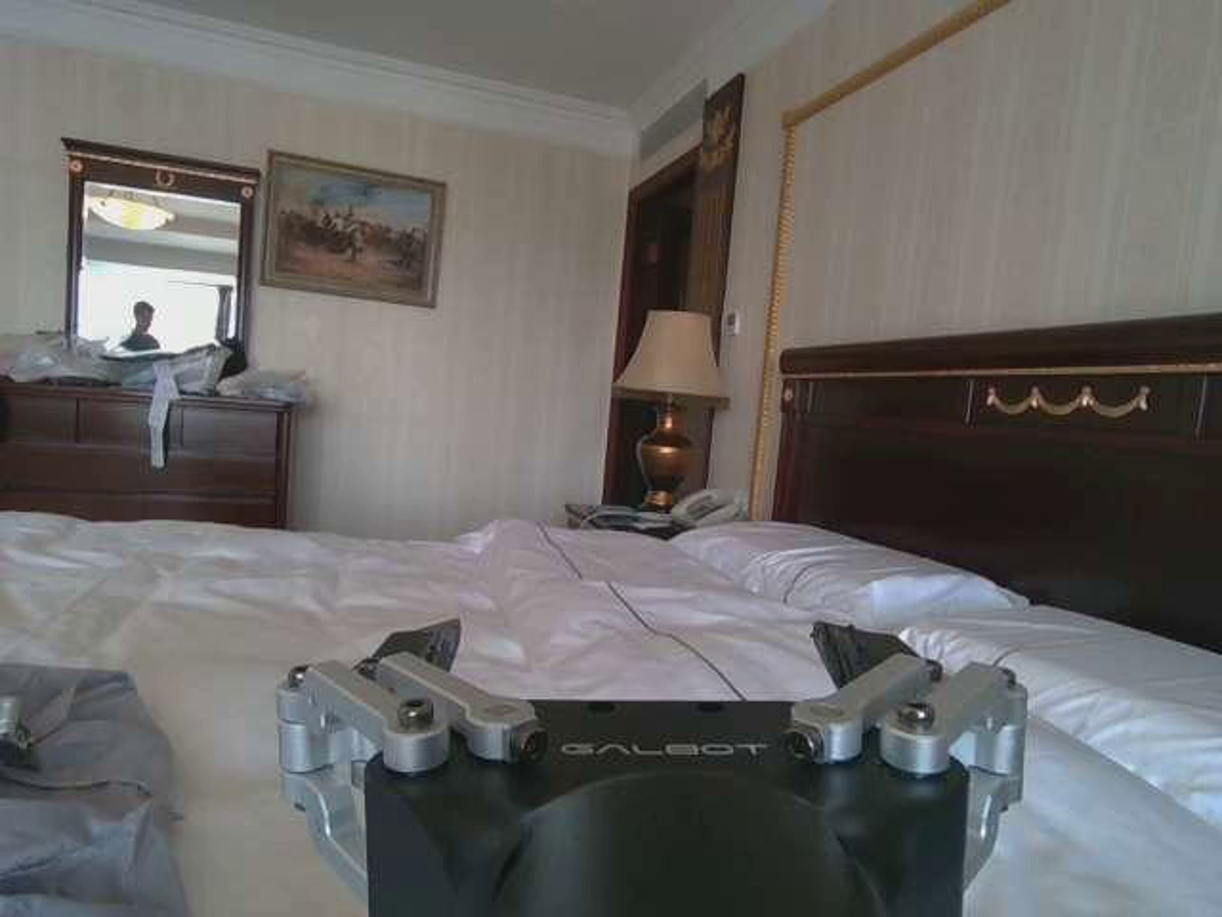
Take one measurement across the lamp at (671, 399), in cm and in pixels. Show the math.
Actual size ≈ 59.4 cm
Edges: (653, 311), (687, 470)
Size in pixels = √((687 − 653)² + (470 − 311)²) = 163 px
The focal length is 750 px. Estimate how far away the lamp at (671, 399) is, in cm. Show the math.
Depth = focal length × actual size / size in pixels = 750 × 59.4 / 163 = 273.3 cm
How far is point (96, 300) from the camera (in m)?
3.220
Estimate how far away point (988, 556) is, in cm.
160.8
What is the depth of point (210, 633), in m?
1.027
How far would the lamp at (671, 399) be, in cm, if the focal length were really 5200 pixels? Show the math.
Depth = focal length × actual size / size in pixels = 5200 × 59.4 / 163 = 1895.0 cm
